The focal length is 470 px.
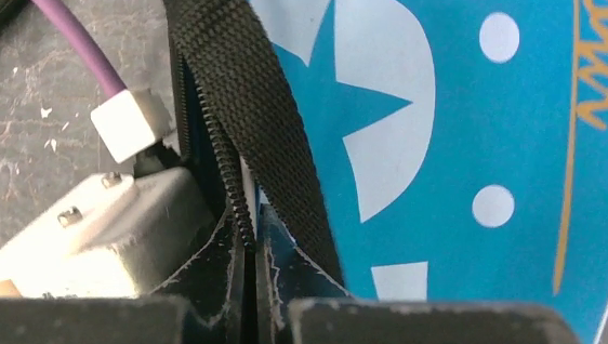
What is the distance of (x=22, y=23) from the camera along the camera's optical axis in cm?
32.6

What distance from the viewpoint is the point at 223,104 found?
10.5 cm

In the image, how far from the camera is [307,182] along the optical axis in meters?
0.118

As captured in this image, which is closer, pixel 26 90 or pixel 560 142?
pixel 560 142

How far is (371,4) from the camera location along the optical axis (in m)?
0.204

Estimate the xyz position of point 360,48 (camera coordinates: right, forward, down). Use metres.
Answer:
(0.024, 0.205, -0.054)

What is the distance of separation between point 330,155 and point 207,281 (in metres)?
0.130

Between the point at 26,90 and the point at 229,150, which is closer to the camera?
the point at 229,150

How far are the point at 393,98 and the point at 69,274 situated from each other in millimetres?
150

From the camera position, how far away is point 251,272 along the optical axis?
0.093 metres

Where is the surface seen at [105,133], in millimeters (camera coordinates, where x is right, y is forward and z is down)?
(-62, 141, -12)

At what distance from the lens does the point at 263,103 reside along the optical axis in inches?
4.26

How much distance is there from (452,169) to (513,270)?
0.052 meters

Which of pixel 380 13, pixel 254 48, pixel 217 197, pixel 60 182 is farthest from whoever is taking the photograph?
pixel 60 182

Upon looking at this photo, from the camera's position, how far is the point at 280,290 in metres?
0.081

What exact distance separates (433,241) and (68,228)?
0.156 m

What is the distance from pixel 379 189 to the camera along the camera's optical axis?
21.2cm

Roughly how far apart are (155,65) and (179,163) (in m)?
0.173

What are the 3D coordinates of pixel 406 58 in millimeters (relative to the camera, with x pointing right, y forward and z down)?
(44, 208, -49)

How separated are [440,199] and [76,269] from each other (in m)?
0.157

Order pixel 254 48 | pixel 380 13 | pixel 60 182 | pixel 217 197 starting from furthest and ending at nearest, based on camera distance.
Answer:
pixel 60 182
pixel 380 13
pixel 217 197
pixel 254 48

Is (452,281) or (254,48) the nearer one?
(254,48)

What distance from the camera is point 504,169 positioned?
0.694ft
